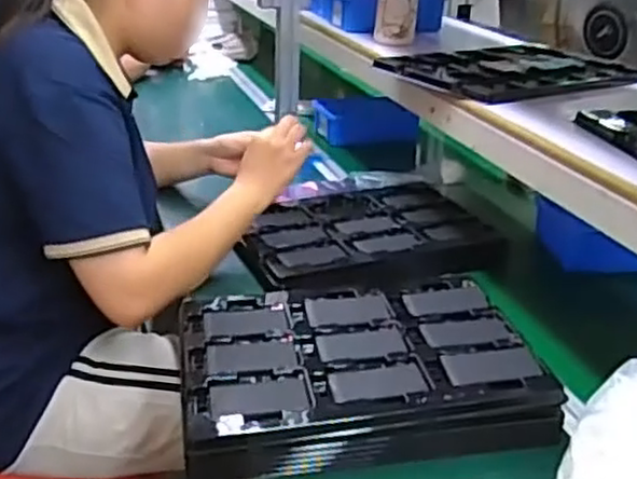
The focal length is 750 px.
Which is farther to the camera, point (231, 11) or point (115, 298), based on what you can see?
point (231, 11)

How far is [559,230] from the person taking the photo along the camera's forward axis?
102.1cm

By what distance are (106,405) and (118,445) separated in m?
0.053

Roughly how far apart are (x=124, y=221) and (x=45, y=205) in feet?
0.293

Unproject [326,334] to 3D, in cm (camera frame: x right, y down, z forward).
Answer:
(0.7, 9.5, 75.8)

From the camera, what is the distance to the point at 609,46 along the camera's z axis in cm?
178.3

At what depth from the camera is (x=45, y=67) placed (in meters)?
0.818

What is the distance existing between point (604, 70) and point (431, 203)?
11.80 inches

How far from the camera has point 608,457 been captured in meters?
0.517

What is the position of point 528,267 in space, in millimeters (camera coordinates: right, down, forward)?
(300, 39, 1088)

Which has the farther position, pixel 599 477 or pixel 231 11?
pixel 231 11

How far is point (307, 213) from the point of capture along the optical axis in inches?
41.67

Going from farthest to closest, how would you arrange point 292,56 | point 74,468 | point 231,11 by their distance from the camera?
1. point 231,11
2. point 292,56
3. point 74,468

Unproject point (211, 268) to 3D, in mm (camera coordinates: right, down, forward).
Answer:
(-133, 35, 936)

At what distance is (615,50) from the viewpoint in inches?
69.78

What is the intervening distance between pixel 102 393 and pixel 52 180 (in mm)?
284

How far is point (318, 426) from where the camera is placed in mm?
651

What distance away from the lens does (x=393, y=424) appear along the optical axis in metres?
0.654

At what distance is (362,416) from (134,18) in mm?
572

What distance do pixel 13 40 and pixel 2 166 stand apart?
0.493 feet

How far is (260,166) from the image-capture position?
38.81 inches

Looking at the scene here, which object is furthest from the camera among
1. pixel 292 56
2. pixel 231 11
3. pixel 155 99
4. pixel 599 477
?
pixel 231 11

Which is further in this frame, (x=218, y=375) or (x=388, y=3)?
(x=388, y=3)
